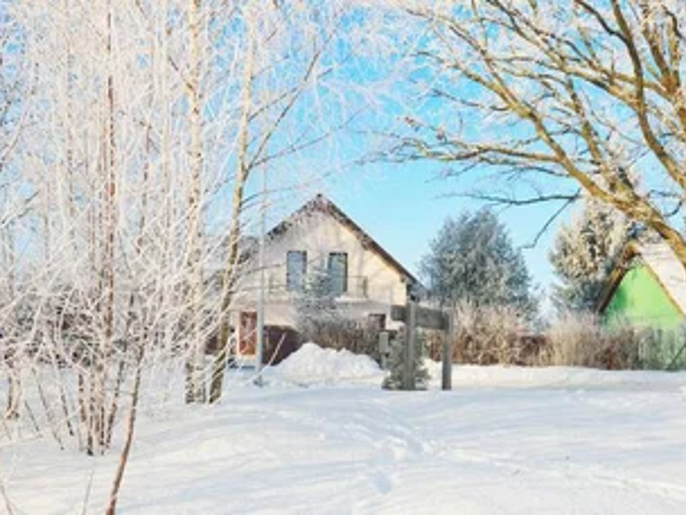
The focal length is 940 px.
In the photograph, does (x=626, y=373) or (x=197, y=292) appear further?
(x=626, y=373)

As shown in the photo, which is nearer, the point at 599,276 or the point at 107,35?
the point at 107,35

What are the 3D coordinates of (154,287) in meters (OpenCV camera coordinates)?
(-0.81, 0.13, 4.02)

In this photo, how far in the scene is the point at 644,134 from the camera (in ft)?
52.9

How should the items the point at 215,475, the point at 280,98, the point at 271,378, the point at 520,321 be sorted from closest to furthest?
1. the point at 215,475
2. the point at 280,98
3. the point at 271,378
4. the point at 520,321

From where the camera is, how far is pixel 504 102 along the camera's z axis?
55.3ft

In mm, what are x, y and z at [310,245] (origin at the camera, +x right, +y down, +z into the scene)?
(-1076, -405, 30642)

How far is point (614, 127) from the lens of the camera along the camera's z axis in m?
16.8

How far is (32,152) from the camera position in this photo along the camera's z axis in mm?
4510

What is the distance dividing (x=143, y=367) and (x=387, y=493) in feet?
4.30

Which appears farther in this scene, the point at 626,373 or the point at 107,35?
the point at 626,373

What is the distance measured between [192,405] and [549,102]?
1167cm

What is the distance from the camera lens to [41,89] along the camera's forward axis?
448 cm

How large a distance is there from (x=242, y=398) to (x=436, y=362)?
1105 centimetres

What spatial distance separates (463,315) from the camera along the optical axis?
20720mm

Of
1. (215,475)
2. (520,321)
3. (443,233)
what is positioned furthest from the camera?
(443,233)

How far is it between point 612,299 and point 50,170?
30.2m

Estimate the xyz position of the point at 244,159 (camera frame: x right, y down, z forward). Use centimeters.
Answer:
(-63, -63, 597)

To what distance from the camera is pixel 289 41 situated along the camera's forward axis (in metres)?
7.38

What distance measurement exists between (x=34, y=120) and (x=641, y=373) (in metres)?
14.6

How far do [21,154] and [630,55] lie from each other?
13.1 meters

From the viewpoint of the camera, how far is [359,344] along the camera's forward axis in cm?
2276

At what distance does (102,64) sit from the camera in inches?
161
